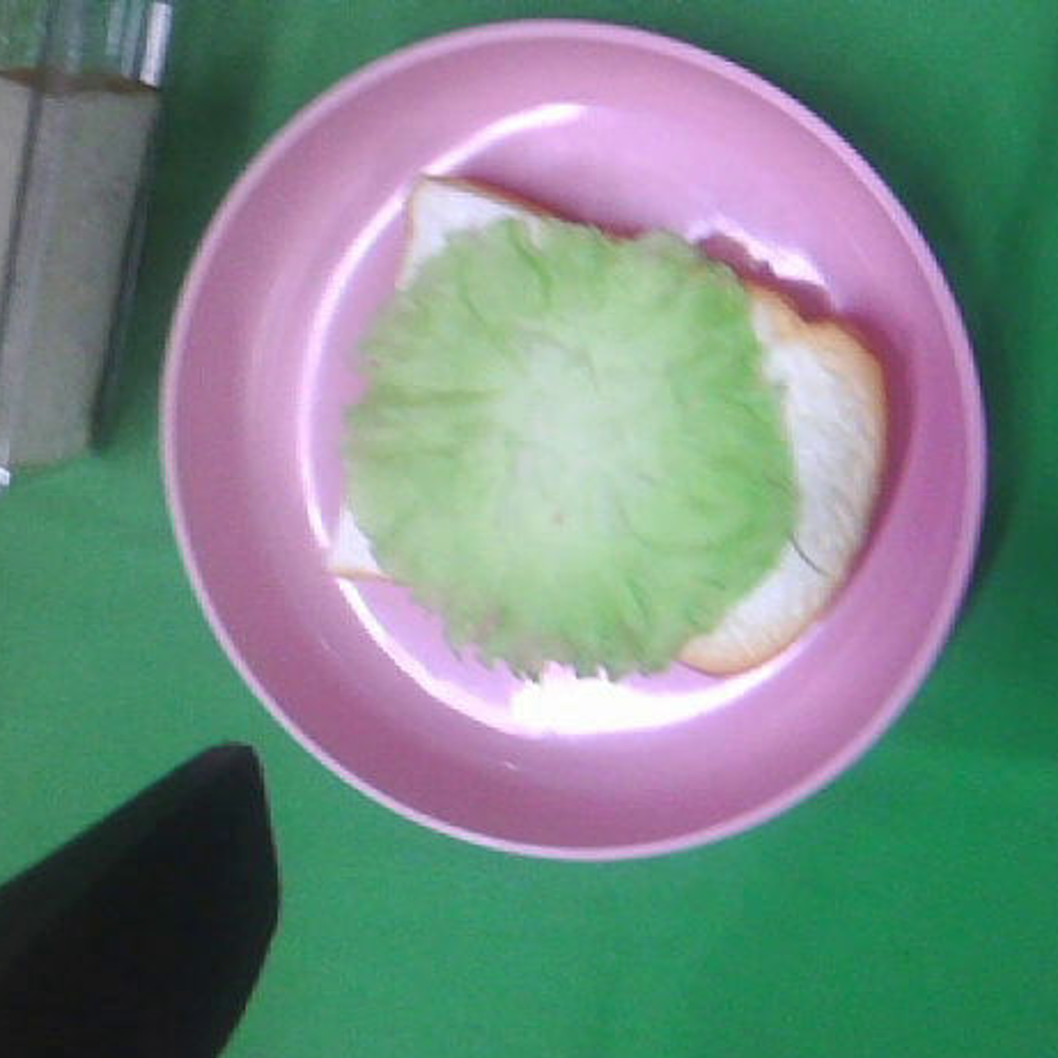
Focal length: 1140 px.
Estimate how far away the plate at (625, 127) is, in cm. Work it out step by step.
Physical span ≈ 20.4 cm
Edge pixels: (164, 439), (983, 439)
Span in pixels = 983 − 164 = 819 px
Distance = focal length × physical span ÷ span in pixels = 1140 × 20.4 ÷ 819 = 28.4 cm
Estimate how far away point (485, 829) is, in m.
0.30
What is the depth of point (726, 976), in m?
0.33
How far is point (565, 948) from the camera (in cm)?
33.6
